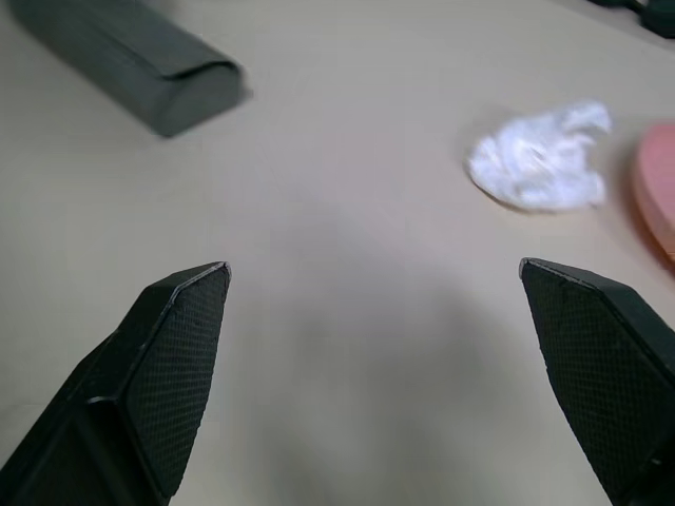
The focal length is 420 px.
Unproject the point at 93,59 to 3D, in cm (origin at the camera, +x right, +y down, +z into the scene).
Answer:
(-13.4, -10.8, 23.2)

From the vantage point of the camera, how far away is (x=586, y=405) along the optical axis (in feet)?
0.241

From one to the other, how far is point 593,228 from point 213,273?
0.223 metres

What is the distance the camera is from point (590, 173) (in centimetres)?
23.4

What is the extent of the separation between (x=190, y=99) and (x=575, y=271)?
0.208 meters

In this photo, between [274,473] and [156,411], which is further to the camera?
[274,473]

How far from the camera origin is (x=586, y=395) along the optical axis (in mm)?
74

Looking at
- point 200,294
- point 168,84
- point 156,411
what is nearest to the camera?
point 156,411

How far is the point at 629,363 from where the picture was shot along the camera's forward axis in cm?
6.3

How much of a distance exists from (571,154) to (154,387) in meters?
0.256

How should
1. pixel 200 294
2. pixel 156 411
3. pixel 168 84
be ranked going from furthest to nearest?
pixel 168 84 > pixel 200 294 > pixel 156 411

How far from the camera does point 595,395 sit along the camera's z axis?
71 mm

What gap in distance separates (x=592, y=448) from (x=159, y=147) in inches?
8.83

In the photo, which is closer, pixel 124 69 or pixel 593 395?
pixel 593 395

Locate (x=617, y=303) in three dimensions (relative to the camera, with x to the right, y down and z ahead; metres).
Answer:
(0.048, 0.009, 0.068)

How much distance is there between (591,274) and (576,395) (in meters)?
0.023

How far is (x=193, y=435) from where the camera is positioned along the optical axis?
0.077 meters

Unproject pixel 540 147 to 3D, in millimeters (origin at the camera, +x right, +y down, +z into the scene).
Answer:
(121, -60, 238)

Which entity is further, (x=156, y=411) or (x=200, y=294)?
(x=200, y=294)

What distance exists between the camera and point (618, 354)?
6.5cm

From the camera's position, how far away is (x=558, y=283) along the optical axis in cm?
8.4

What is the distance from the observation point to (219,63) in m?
0.226
